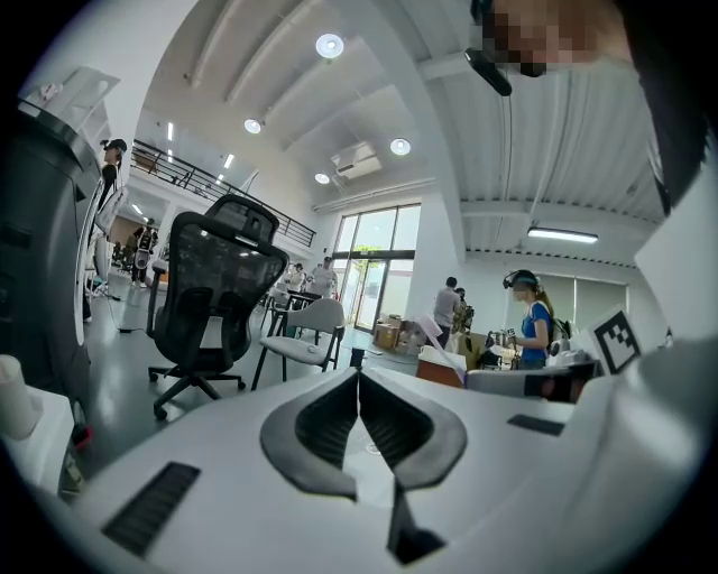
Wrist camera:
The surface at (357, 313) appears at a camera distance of 5.25 m.
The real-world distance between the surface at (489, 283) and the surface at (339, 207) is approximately 5.38 m.
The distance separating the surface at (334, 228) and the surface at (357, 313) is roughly 3.23 m.
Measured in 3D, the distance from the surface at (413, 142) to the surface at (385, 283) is 3.97 m.
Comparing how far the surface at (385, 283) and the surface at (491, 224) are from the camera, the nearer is the surface at (491, 224).
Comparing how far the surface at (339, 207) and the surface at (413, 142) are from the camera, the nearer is the surface at (413, 142).
